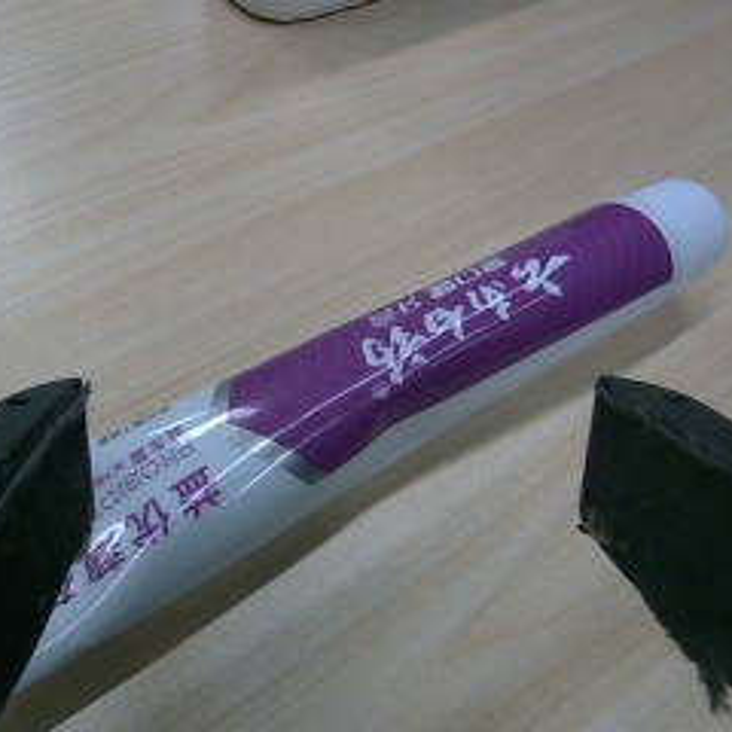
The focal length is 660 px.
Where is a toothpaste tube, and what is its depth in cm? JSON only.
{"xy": [227, 465], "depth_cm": 12.5}
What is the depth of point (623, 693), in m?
0.121
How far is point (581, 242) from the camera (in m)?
0.153
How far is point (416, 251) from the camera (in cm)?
19.1
